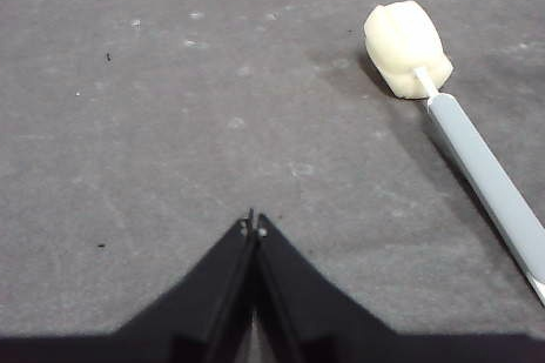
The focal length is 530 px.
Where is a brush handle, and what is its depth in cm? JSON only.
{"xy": [540, 259], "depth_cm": 25.9}
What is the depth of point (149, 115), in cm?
41.2
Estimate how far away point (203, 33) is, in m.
0.545
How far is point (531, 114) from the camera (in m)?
0.393
